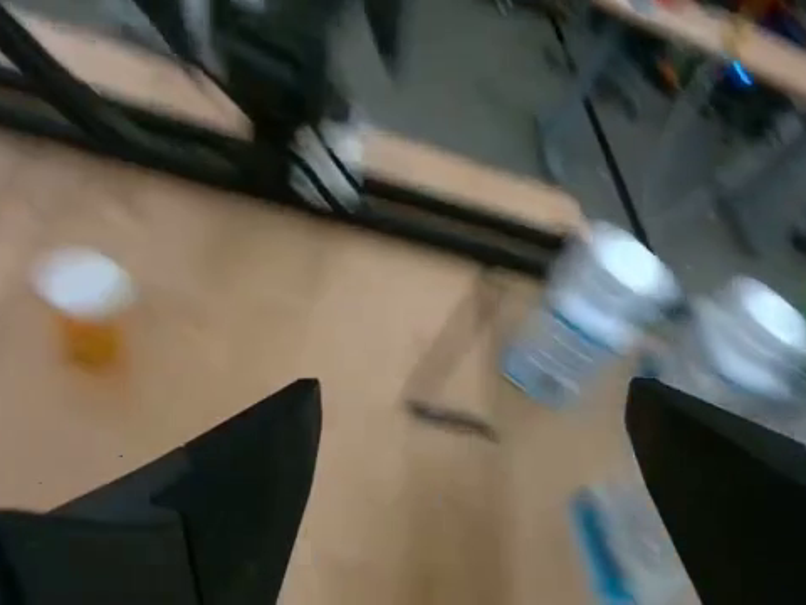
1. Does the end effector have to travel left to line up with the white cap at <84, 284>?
yes
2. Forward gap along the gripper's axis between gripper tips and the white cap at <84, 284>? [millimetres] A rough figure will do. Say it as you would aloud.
two hundred three millimetres
